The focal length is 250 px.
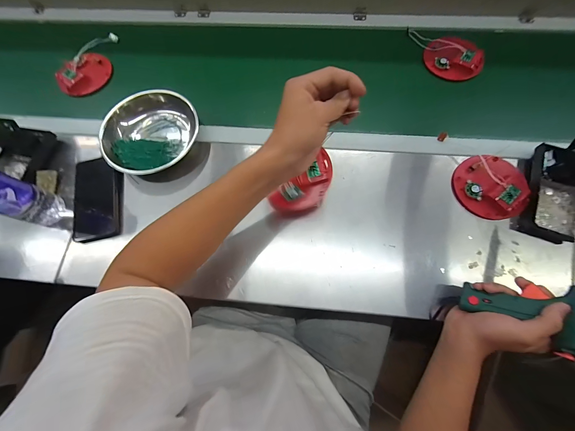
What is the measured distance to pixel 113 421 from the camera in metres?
0.127

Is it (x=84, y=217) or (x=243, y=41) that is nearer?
(x=84, y=217)

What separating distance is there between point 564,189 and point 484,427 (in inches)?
33.93

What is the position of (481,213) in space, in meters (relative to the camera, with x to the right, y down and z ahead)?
(0.338, -0.002, 0.432)

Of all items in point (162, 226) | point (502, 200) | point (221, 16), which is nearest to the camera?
point (162, 226)

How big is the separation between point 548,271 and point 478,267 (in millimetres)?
95

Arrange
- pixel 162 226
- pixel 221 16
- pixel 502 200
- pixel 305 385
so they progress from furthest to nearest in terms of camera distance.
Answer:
pixel 221 16
pixel 502 200
pixel 305 385
pixel 162 226

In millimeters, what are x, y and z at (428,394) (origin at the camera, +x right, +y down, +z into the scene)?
(202, 255, 354)

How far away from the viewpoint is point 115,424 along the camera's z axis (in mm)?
125

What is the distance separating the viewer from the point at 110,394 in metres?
0.139

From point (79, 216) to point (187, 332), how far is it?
404 mm

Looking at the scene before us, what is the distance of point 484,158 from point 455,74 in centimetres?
22.1

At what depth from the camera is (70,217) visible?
46.4 cm

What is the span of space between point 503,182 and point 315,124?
0.383 meters

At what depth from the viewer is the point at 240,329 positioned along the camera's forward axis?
454 millimetres

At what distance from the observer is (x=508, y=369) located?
82.5 cm

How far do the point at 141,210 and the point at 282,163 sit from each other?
0.490 m

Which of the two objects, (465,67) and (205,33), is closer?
(465,67)

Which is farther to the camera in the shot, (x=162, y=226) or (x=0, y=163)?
(x=0, y=163)

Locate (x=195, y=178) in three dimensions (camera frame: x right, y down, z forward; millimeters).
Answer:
(-201, -80, 541)

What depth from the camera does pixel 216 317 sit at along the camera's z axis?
1.718 ft

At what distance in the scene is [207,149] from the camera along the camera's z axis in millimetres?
533

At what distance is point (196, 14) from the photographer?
648 millimetres
